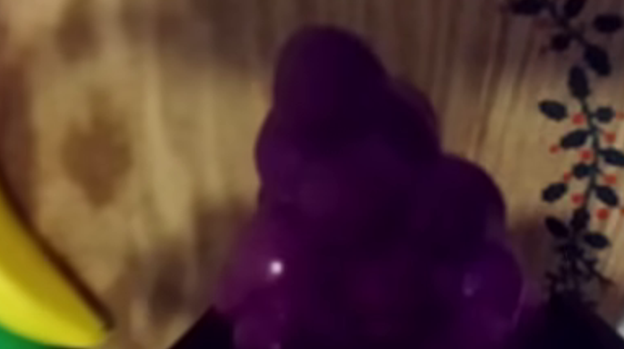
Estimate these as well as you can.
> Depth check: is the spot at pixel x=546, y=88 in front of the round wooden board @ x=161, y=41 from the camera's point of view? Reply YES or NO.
YES
